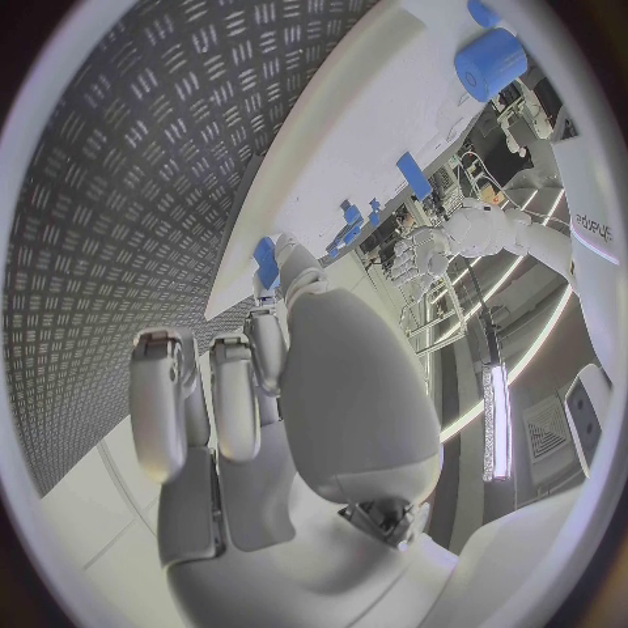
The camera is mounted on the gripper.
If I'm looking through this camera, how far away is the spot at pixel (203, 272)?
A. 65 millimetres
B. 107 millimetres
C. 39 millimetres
B
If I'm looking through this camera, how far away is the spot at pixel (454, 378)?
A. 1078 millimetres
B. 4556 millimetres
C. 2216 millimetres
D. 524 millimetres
C
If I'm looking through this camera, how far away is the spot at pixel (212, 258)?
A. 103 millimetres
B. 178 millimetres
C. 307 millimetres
A
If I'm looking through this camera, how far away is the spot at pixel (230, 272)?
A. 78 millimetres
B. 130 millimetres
B
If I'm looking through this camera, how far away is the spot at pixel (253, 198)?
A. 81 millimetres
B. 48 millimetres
A
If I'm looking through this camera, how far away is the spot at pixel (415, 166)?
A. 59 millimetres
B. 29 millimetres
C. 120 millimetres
C
